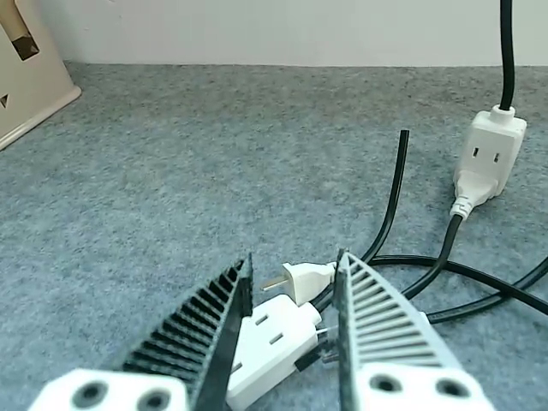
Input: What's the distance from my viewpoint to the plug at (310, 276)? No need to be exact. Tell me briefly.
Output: Approximately 196 millimeters.
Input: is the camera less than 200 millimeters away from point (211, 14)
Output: No.
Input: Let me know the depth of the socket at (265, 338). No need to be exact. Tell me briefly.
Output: 171 millimeters or so.
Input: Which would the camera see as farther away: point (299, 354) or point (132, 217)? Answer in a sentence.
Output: I'd go with point (132, 217).
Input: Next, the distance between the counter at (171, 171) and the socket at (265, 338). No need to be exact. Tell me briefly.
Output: roughly 174 millimeters
